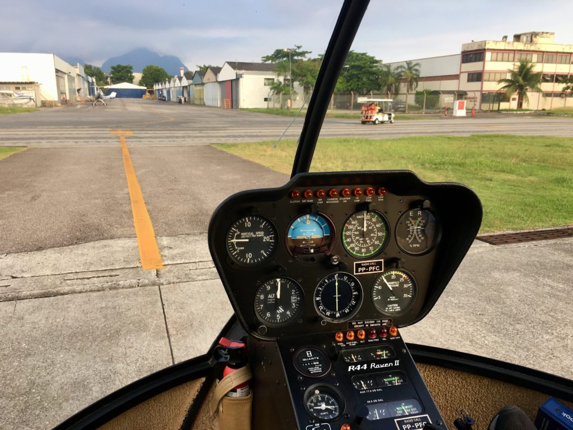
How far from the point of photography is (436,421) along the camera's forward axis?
141 centimetres

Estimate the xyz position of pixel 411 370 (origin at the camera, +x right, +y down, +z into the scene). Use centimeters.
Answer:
(45, 56, 156)

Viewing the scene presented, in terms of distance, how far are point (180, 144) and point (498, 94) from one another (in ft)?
41.8

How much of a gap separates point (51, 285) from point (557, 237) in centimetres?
574

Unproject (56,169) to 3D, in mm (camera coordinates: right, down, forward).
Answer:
(-5239, -1038, 9836)

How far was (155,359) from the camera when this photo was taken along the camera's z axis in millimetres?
2836

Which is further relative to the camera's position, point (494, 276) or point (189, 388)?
point (494, 276)

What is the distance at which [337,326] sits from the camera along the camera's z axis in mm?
1693

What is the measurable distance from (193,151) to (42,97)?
155 ft

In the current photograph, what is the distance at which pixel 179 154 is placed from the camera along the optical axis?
41.7 ft

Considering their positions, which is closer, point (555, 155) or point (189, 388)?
point (189, 388)

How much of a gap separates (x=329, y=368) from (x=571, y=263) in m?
4.15

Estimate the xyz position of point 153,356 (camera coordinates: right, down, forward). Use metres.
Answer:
(-0.88, 0.94, 2.86)

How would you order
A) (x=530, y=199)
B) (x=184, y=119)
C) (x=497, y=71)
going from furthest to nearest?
(x=184, y=119), (x=530, y=199), (x=497, y=71)

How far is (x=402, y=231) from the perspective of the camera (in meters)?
1.78

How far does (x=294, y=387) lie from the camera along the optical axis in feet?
4.64

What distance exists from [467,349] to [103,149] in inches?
514

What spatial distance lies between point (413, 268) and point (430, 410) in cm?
56

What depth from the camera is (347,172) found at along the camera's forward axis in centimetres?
152

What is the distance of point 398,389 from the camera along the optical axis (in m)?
1.50

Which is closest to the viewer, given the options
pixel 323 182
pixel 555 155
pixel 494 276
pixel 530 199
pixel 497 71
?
pixel 323 182

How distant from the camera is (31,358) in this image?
9.07 ft

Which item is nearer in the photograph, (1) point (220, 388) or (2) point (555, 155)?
(1) point (220, 388)
